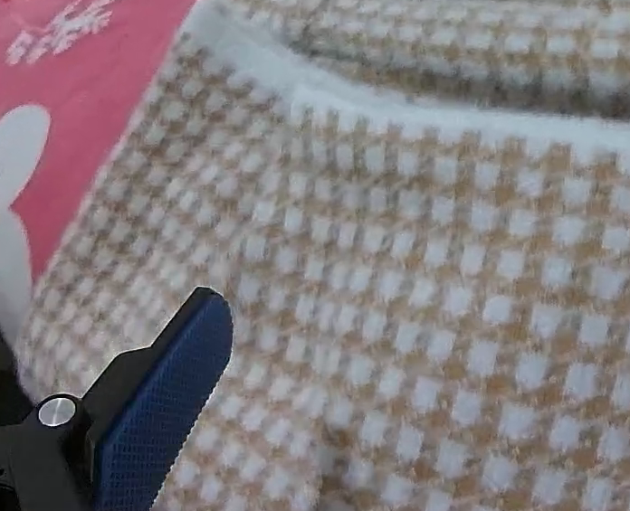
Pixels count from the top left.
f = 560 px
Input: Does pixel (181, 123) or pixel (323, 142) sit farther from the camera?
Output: pixel (181, 123)
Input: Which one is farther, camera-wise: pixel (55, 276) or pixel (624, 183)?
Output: pixel (55, 276)
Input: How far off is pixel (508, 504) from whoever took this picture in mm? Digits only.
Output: 113
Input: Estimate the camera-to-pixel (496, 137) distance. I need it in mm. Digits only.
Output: 153
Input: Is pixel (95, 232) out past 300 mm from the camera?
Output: no
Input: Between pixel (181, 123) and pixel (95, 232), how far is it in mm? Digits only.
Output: 60
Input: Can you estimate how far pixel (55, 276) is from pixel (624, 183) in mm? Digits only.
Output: 221
